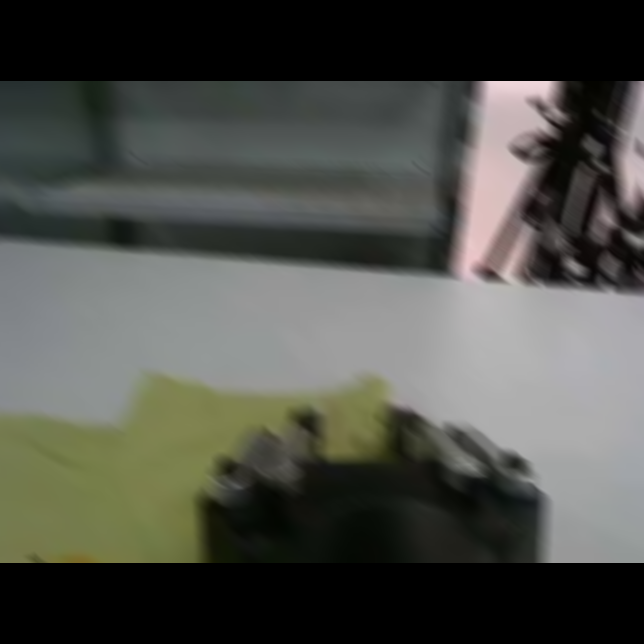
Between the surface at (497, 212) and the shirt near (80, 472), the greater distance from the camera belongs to the surface at (497, 212).
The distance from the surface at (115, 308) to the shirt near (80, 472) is 17.4 cm.
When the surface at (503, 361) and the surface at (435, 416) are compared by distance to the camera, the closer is the surface at (435, 416).
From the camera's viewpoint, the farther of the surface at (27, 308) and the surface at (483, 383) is the surface at (27, 308).
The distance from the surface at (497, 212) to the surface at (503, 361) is 95.1 cm.
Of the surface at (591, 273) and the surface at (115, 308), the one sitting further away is the surface at (591, 273).
